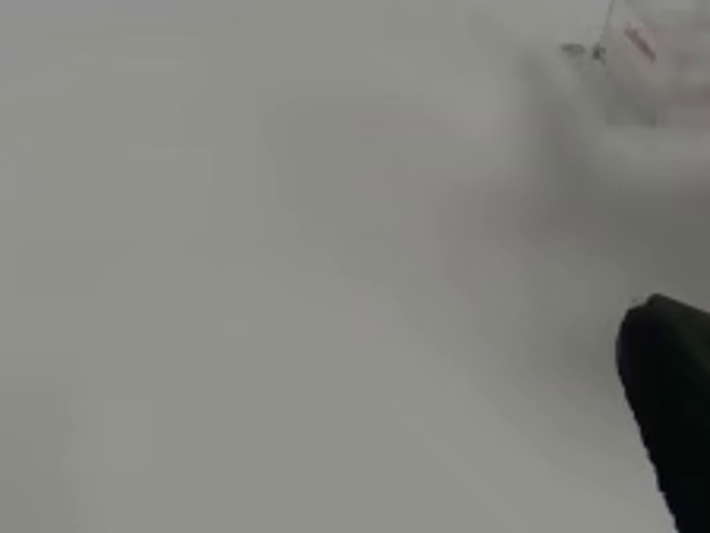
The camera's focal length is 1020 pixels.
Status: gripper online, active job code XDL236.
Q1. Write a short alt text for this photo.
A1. A mostly bare grey surface with a dark tip at the right edge and part of a pale object in the corner.

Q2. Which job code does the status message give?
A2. XDL236

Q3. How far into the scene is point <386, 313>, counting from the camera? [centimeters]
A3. The z-distance from the camera to point <386, 313> is 37.2 centimetres.

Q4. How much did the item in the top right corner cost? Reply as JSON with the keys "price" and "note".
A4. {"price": null, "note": "The photo can't show what the item cost."}

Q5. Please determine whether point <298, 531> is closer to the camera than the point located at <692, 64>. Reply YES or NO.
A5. YES

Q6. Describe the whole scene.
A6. A plain, pale grey surface fills most of the view, with soft shadows towards the right. A pale, see-through-looking object with a reddish mark is partly visible in the top right corner. A dark shape, probably a gripper finger, comes in from the lower right edge.

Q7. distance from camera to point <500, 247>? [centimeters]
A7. Point <500, 247> appears at a camera distance of 41.1 centimetres.

